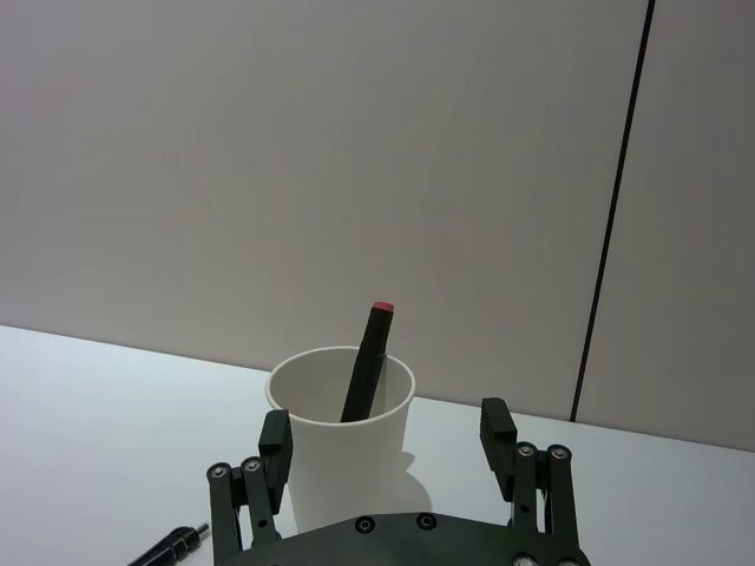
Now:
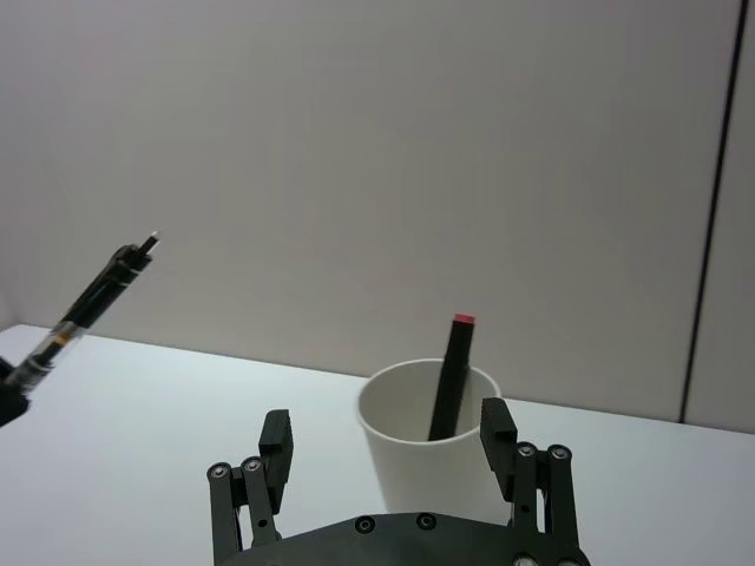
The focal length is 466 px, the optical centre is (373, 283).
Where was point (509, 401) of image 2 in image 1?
[418, 398]
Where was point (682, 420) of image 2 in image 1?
[573, 419]
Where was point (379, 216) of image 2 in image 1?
[303, 204]
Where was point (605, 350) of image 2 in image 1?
[511, 351]
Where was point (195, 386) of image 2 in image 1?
[82, 373]
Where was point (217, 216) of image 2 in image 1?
[126, 189]
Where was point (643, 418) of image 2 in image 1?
[539, 416]
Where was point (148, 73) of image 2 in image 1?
[57, 21]
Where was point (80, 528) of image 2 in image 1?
out of view
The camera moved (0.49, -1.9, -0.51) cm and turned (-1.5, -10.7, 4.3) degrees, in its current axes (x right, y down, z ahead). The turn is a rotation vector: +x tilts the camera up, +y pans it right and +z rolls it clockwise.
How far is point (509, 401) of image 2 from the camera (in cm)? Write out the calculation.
Match in image 1: (418, 398)
Lens distortion: small
Without the rotation = (418, 398) rotated by (1.5, 10.7, -4.3) degrees = (516, 382)
Shift in y = 382 - 401 = -19 px
Pixels from centre = 382 - 283 = 99 px
Depth = (focal length * move down - pixels from centre * move ahead) / shift = (466 * (-1.9) - 99 * (-0.51)) / (-19) = (-885.4 - (-50.49)) / (-19) = -834.91 / (-19) = 43.9 cm
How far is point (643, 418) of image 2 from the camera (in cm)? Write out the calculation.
Match in image 1: (539, 416)
Lens distortion: small
Without the rotation = (539, 416) rotated by (1.5, 10.7, -4.3) degrees = (654, 397)
Shift in y = 397 - 418 = -21 px
Pixels from centre = 397 - 283 = 114 px
Depth = (focal length * move down - pixels from centre * move ahead) / shift = (466 * (-1.9) - 114 * (-0.51)) / (-21) = (-885.4 - (-58.14)) / (-21) = -827.26 / (-21) = 39.4 cm
